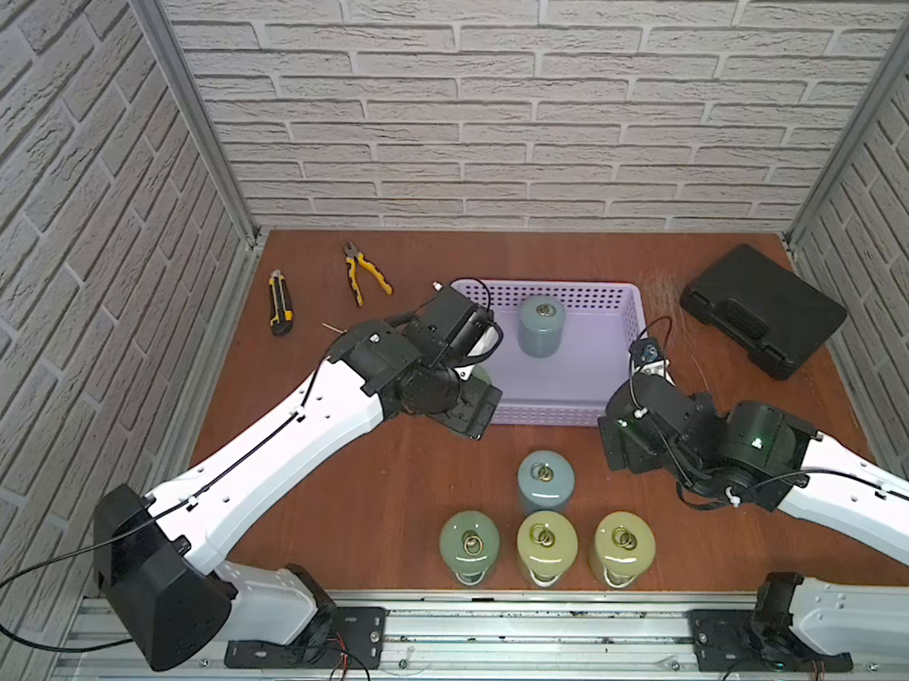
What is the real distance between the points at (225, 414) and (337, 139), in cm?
53.4
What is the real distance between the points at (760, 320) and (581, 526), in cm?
51.2
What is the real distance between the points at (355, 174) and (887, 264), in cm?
98.9
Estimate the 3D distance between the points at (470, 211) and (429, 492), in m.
0.593
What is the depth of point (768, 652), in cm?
66.8
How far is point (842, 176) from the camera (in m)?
1.104
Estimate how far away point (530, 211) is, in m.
1.229
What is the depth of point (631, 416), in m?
0.546
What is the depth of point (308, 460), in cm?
47.3
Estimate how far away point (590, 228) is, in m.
1.264
